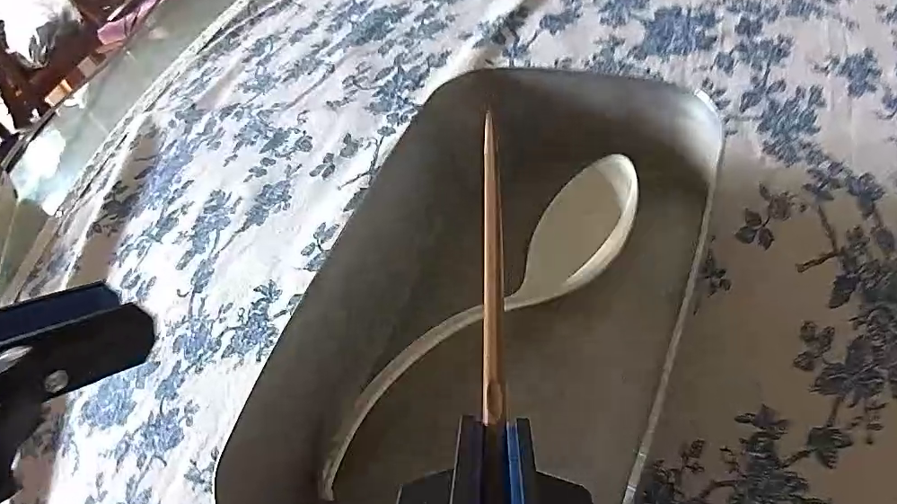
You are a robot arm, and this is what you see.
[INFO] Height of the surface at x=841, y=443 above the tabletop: 0 mm
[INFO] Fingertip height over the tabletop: 63 mm
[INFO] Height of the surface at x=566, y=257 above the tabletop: 15 mm
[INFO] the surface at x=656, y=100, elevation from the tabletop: 47 mm
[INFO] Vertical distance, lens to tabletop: 189 mm
